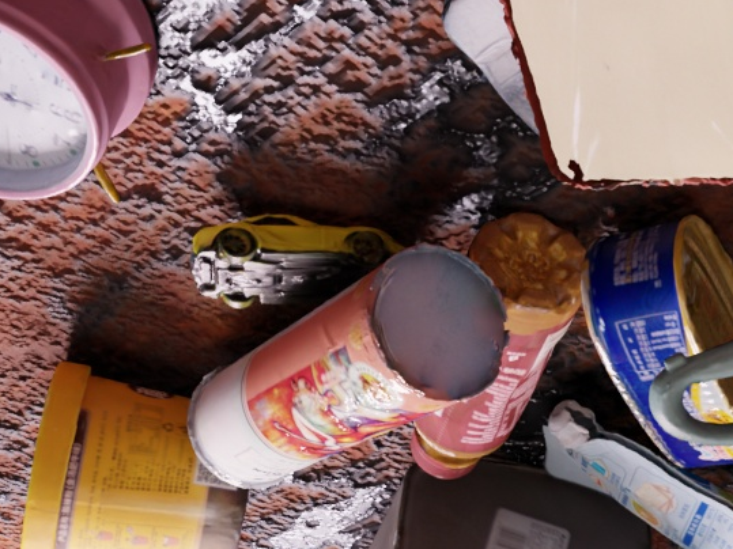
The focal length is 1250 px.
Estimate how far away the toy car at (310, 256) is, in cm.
59.8
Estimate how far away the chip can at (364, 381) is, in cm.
60.3
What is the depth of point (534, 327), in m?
0.598
